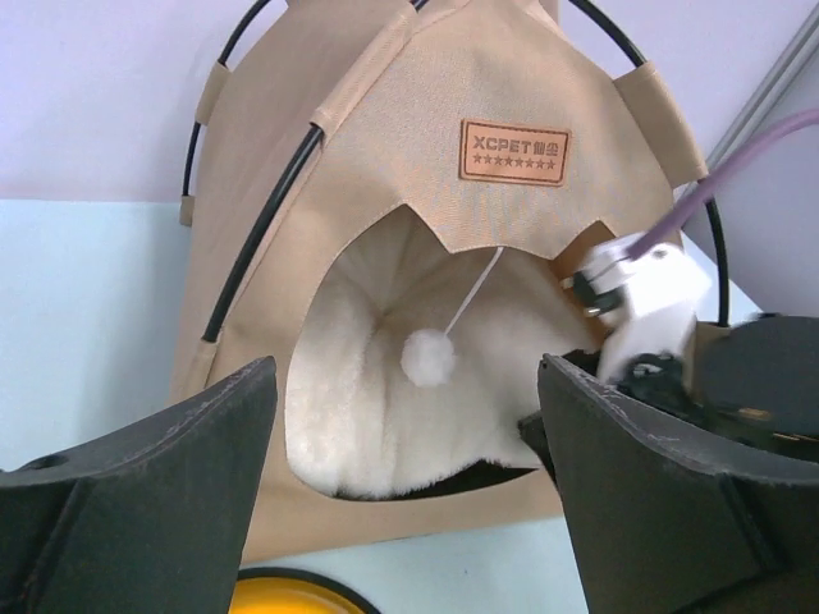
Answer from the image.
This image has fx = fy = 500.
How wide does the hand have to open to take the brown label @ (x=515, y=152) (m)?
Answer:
0.03 m.
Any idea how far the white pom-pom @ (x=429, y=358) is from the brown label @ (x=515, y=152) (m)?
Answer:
0.17 m.
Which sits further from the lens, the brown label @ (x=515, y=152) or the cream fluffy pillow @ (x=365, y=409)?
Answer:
The cream fluffy pillow.
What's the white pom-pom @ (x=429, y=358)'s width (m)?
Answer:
0.04 m.
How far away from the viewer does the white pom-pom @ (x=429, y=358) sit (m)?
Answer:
0.37 m.
